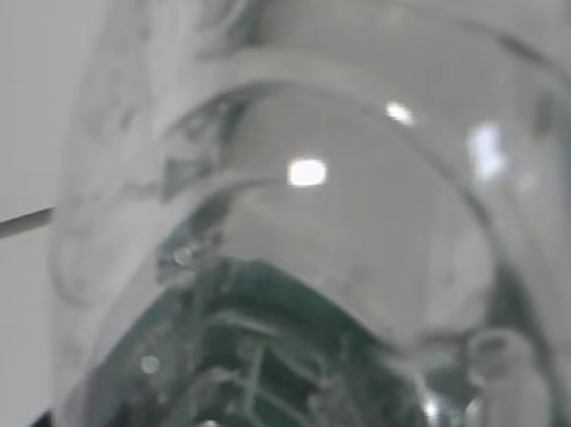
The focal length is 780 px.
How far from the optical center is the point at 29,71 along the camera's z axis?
0.363 meters

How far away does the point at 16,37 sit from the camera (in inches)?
14.03

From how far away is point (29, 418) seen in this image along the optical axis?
0.399 m

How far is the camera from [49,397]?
40.3 centimetres

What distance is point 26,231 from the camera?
0.374 meters
